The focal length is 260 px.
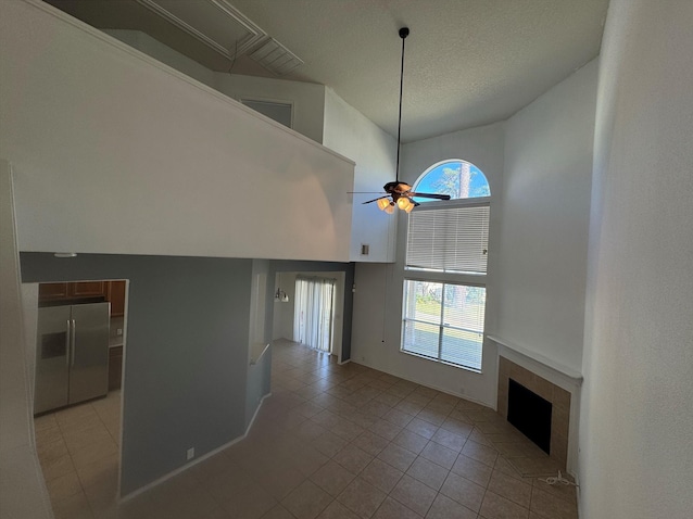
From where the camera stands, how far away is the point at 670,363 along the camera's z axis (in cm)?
81

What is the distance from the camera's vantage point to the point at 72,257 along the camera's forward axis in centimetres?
244

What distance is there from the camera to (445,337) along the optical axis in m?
5.69

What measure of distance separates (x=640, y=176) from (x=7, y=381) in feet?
9.89

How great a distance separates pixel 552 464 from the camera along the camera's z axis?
3671mm

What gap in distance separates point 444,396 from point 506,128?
17.8 ft

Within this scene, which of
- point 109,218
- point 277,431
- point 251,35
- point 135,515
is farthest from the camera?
point 277,431

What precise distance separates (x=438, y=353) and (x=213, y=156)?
555 centimetres

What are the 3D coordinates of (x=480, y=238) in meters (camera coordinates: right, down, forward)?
(2.68, -0.42, 5.27)

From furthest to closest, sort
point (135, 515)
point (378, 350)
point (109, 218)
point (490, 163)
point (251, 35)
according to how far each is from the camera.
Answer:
point (378, 350)
point (490, 163)
point (251, 35)
point (135, 515)
point (109, 218)

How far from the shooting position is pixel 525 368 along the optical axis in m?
4.25

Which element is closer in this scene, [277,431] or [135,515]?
[135,515]

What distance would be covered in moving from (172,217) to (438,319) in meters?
5.33

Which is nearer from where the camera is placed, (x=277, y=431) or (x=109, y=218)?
(x=109, y=218)

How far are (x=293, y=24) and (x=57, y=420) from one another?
494 cm

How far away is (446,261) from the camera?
5.66m

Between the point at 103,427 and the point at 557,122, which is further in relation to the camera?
the point at 557,122

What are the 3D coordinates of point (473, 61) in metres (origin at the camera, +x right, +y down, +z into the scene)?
(1.74, -2.71, 3.62)

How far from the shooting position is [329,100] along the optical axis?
4.48m

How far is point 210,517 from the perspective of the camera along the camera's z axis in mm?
2802

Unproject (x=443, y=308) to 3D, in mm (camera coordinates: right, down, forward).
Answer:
(2122, 1075, 5756)

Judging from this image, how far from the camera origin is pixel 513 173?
15.7 ft

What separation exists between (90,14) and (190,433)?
5.31 metres
